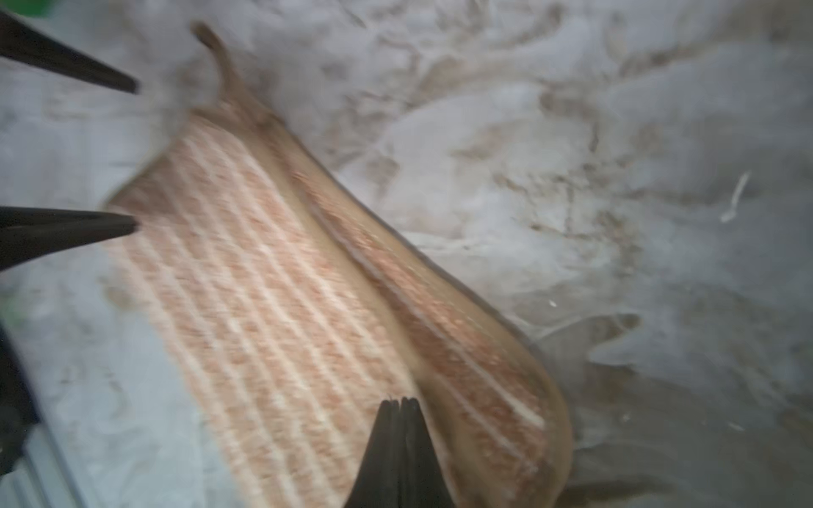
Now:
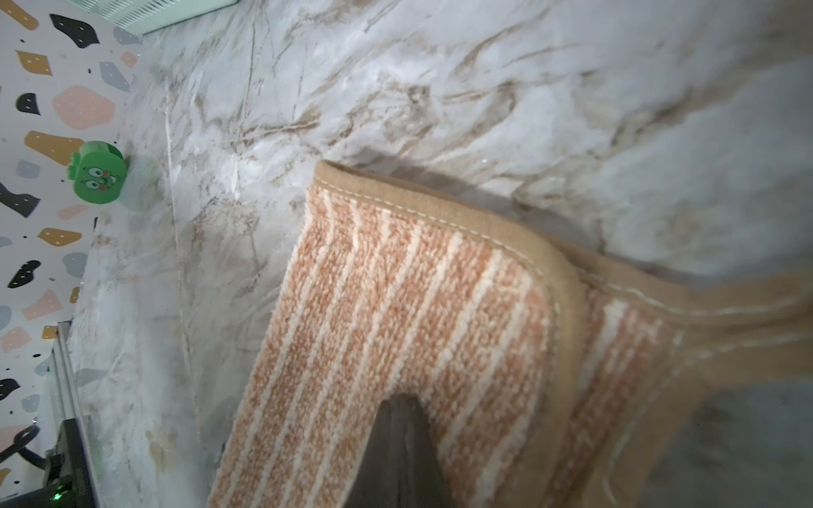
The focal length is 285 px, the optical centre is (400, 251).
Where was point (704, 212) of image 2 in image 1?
[662, 128]
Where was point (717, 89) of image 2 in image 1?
[691, 50]
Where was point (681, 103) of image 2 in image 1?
[669, 54]
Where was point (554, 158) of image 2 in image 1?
[578, 74]
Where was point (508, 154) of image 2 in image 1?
[544, 64]
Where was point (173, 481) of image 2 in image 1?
[141, 320]
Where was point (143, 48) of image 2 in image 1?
out of view
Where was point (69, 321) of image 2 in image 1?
out of view
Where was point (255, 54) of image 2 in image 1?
out of view
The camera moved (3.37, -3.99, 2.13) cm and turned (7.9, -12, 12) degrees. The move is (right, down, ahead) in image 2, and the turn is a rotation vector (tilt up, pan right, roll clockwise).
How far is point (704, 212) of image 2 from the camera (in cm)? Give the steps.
Same point in image 1: (662, 128)
Lens distortion: small
With the camera's turn undone = (662, 128) rotated by (-7.9, 12, -12) degrees = (737, 83)
Parallax in y = 83 - 212 = -129 px
Pixels from centre = 83 - 251 = -168 px
Depth = (focal length * move down - pixels from centre * move ahead) / parallax = (285 * (-3.99) - (-168) * 2.13) / (-129) = (-1137.15 - (-357.84)) / (-129) = -779.31 / (-129) = 6.0 cm
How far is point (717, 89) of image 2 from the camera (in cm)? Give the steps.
Same point in image 1: (691, 50)
Lens distortion: small, but non-square pixels can throw off triangulation
Estimated depth ~ 6.6 cm
